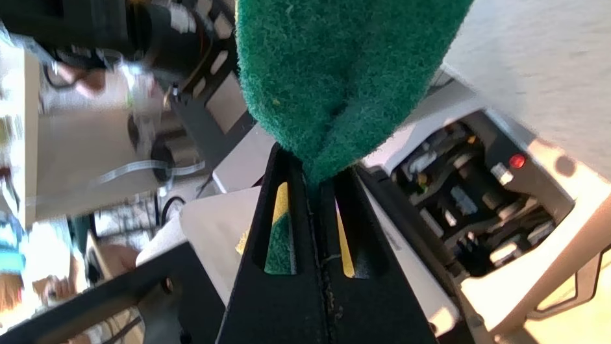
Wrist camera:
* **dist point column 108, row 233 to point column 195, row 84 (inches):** 67.0
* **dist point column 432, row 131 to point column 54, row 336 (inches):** 37.9
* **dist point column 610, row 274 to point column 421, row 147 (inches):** 21.5
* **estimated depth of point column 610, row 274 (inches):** 42.4
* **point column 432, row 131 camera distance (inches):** 40.9
